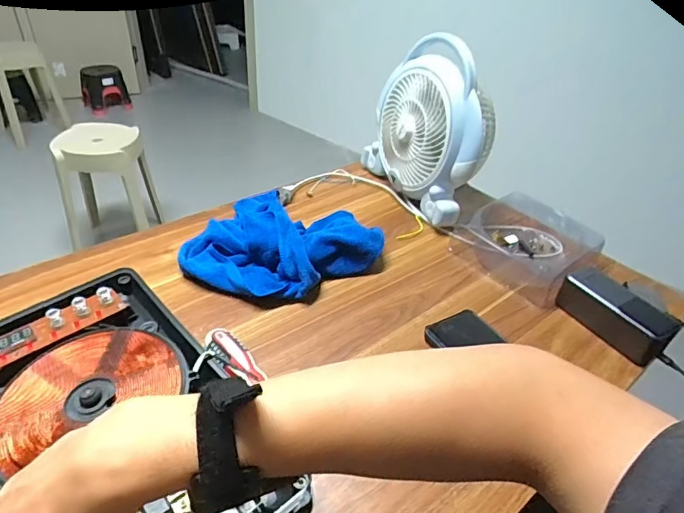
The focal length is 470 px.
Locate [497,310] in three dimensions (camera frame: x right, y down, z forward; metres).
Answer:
(0.207, 0.071, 0.627)

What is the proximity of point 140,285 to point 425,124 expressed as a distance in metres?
0.492

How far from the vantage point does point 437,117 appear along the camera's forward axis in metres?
0.743

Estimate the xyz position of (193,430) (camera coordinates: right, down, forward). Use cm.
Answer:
(-7.8, 9.2, 24.9)

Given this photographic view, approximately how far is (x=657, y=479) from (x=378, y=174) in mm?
754

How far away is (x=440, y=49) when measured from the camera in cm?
75.6

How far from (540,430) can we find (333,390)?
10.9 cm

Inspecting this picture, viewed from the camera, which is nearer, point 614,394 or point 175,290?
point 614,394

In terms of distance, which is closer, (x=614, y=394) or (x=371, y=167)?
(x=614, y=394)

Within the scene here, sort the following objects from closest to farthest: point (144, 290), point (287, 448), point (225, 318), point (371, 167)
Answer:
1. point (287, 448)
2. point (144, 290)
3. point (225, 318)
4. point (371, 167)

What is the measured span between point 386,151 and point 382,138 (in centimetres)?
2.9

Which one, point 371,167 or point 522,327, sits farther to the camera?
point 371,167

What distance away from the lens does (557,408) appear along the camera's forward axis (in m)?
0.249

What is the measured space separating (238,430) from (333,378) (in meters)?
0.057

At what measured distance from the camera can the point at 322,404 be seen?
25.1 centimetres

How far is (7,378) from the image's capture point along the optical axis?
1.407ft

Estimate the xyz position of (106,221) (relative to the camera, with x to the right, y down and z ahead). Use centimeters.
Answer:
(-97.5, -14.6, 195.9)

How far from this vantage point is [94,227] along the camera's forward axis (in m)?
1.942

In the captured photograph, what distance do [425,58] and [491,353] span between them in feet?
2.082

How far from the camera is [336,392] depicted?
0.253m

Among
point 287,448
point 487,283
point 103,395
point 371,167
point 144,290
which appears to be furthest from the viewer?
point 371,167

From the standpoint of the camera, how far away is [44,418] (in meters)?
0.393

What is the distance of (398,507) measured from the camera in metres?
0.414
